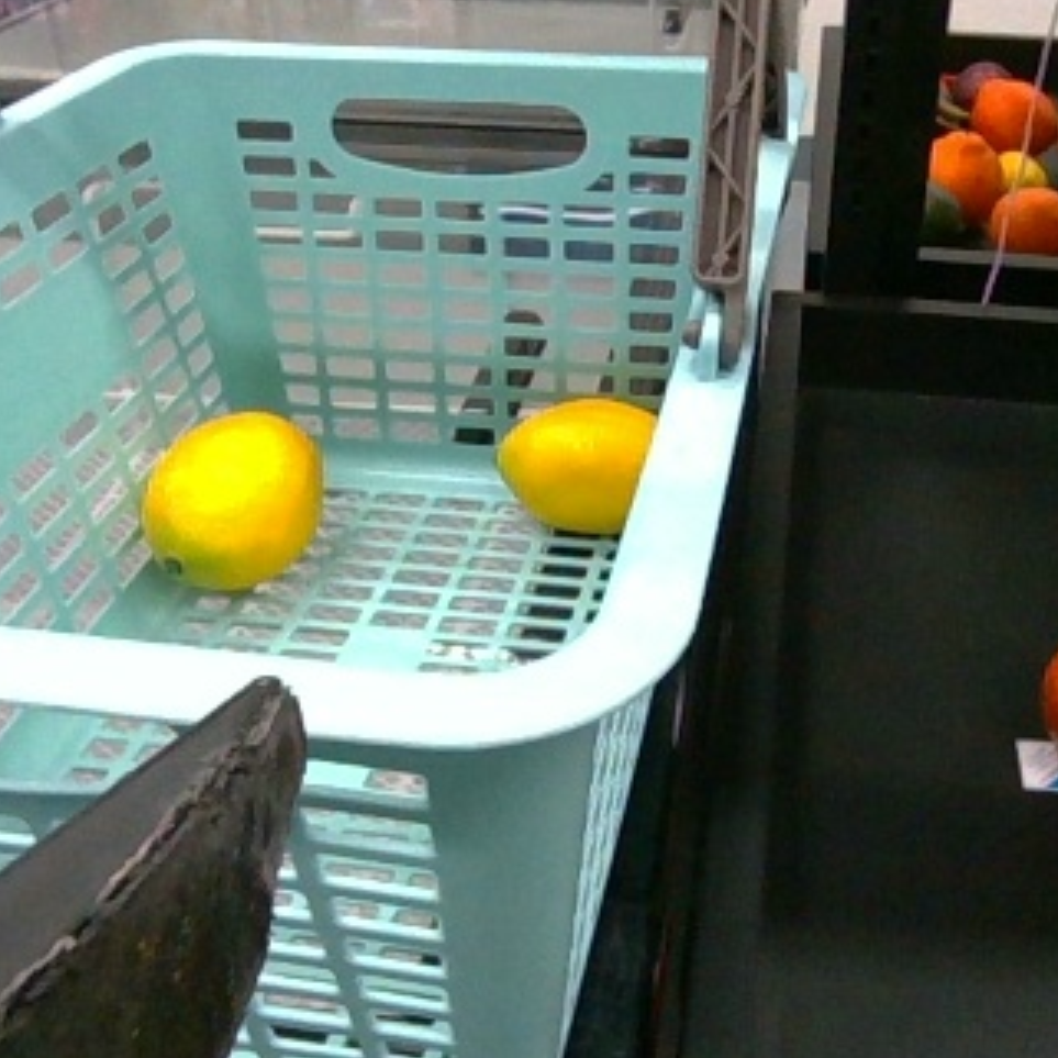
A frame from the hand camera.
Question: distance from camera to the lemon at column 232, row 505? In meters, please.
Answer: 0.491 meters.

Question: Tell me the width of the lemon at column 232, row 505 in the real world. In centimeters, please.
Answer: 6.5 centimeters.

